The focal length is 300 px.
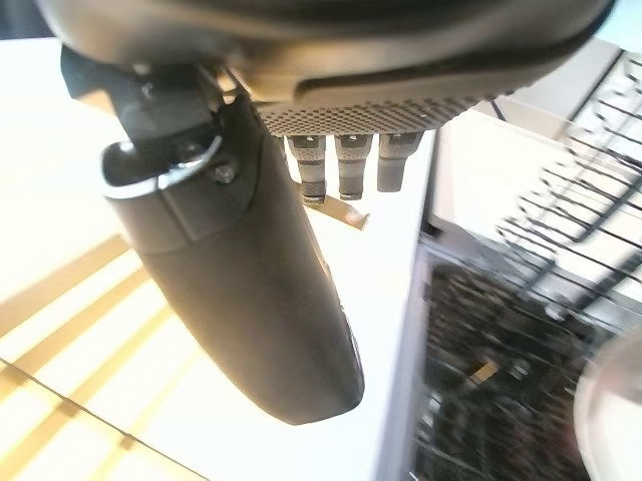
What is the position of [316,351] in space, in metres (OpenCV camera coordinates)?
(-0.001, 0.032, 0.096)

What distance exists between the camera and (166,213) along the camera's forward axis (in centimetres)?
6.8

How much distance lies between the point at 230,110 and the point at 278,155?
13 millimetres

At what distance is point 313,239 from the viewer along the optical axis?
0.085 metres

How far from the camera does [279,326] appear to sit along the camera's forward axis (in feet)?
0.289

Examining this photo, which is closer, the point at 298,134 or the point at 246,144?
the point at 246,144

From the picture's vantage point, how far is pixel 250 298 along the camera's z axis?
0.082 meters

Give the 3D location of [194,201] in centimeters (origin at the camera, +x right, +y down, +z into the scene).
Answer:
(-2.8, -1.1, 6.6)

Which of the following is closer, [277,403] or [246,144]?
[246,144]

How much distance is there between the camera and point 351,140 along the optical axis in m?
0.124

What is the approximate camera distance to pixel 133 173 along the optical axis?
0.067 m

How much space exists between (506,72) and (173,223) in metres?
0.078

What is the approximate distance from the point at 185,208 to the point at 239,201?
0.013 metres

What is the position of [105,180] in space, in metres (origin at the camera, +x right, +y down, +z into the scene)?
(-0.046, -0.015, 0.065)

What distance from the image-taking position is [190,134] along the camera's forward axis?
61mm

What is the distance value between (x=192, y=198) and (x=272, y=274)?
0.027 metres

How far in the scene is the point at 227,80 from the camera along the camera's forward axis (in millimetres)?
53

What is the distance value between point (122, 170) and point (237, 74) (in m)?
0.034

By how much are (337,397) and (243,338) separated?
0.040 meters

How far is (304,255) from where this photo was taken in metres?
0.084

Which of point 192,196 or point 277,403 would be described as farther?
point 277,403
